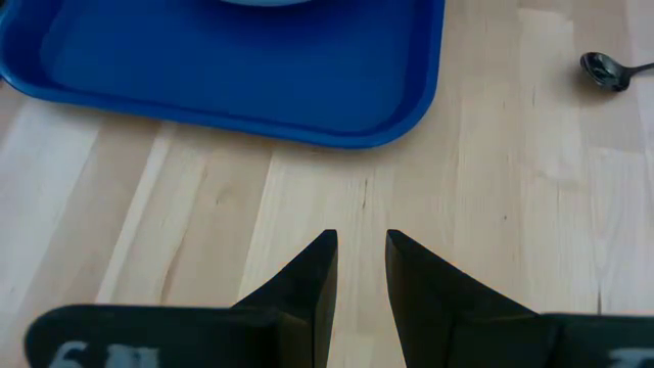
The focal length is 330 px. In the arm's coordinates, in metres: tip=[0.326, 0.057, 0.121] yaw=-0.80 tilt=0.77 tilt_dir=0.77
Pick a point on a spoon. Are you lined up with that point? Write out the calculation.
Spoon: at (611, 75)
Spot straight below the gripper: (345, 290)
Error right in the image ~ 0.215 m
Error up in the image ~ 0.162 m
Image right, in the arm's axes = (cos(yaw), sin(yaw)) = (cos(-0.80), sin(-0.80)) = (0.697, -0.717)
Image up, in the arm's axes = (-sin(yaw), cos(yaw)) = (0.717, 0.697)
Move = error right * image right + error up * image up = 0.215 * (0.697, -0.717) + 0.162 * (0.717, 0.697) = (0.266, -0.041) m
Target = tip + move = (0.326, 0.057) + (0.266, -0.041) = (0.592, 0.016) m
Distance to move = sqrt(0.266**2 + (-0.041)**2) = 0.269 m
Lined up (within 0.02 m)? 0.269 >= 0.02, so no
